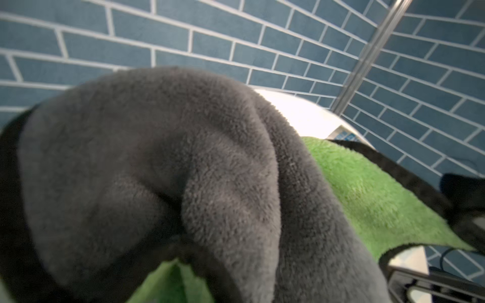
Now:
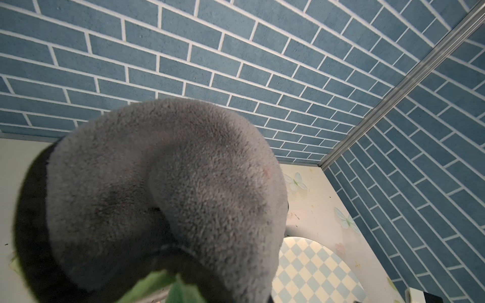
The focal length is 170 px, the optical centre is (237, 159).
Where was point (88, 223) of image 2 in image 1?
on the gripper
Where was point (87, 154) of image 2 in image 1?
moved
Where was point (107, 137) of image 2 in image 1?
moved
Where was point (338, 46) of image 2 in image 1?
[280, 79]
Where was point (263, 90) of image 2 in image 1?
hidden
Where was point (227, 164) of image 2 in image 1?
moved
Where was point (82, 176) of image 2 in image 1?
moved
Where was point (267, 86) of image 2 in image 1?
hidden
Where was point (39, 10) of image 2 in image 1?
out of view
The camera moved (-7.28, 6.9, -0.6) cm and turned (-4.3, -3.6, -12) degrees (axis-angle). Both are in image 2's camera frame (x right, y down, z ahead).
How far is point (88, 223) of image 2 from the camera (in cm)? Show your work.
Match in image 1: it moves with the camera, so can't triangulate
Depth by eye ~ 6.6 cm
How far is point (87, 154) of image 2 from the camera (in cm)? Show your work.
Match in image 1: it moved, so can't triangulate
Depth by eye ~ 6.5 cm
